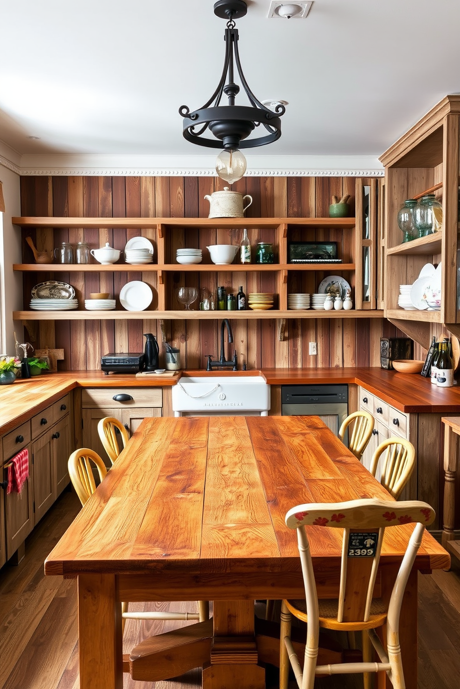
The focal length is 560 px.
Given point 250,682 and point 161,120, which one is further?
point 161,120

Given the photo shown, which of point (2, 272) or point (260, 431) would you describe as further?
point (2, 272)

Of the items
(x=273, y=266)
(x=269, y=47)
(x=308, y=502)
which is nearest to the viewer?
(x=308, y=502)

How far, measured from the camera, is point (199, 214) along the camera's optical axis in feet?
15.1

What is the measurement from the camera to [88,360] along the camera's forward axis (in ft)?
15.2

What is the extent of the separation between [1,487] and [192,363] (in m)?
2.21

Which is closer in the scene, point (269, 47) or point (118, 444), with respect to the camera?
point (269, 47)

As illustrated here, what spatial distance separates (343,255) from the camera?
468 centimetres

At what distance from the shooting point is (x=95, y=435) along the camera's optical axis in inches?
162

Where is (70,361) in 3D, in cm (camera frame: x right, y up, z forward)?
(-132, -14, 463)

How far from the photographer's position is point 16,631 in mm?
2365

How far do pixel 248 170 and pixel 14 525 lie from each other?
3129 mm

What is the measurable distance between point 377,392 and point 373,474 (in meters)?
1.38

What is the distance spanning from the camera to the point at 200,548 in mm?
1461

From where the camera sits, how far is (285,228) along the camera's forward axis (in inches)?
170

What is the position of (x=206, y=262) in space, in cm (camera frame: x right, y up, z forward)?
(-20, 68, 465)

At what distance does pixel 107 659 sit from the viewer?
4.96 feet

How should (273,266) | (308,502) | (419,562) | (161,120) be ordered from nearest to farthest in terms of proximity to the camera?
1. (419,562)
2. (308,502)
3. (161,120)
4. (273,266)

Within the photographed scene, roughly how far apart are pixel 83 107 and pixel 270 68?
1.19m

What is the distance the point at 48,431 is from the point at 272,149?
263 centimetres

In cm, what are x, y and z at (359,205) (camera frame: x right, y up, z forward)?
(100, 108, 433)

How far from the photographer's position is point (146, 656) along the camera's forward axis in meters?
1.90

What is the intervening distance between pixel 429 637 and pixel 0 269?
3582 millimetres
